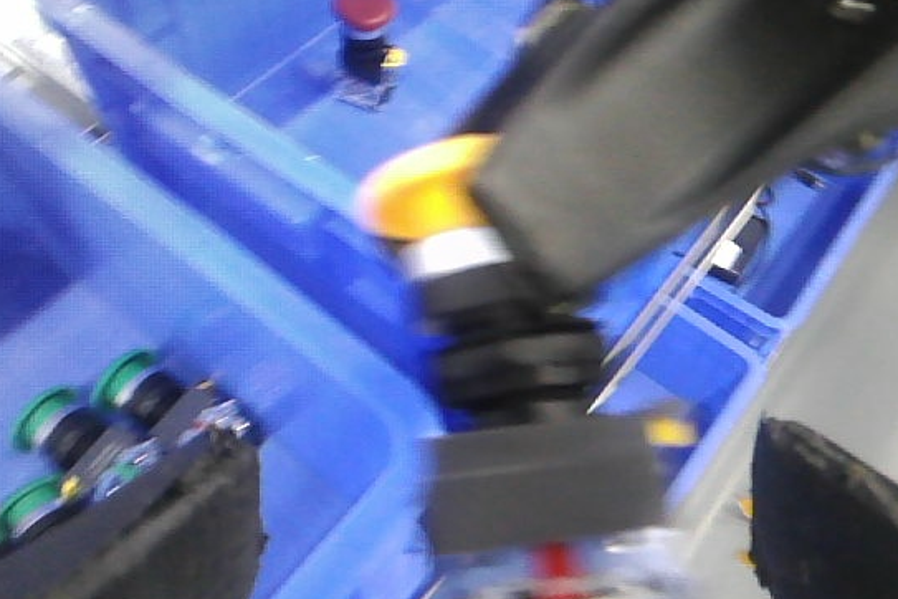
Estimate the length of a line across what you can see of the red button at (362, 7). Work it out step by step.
Real size ≈ 4.1 cm
Edges: (333, 7), (396, 7)
Size in the image = 396 - 333 = 63 px
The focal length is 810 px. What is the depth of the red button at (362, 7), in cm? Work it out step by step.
Distance = focal length × real size / size in the image = 810 × 4.1 / 63 = 52.7 cm
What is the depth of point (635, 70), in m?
0.104
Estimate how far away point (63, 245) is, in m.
0.424
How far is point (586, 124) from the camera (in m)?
0.102
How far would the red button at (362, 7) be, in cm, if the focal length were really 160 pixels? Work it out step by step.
Distance = focal length × real size / size in the image = 160 × 4.1 / 63 = 10.4 cm
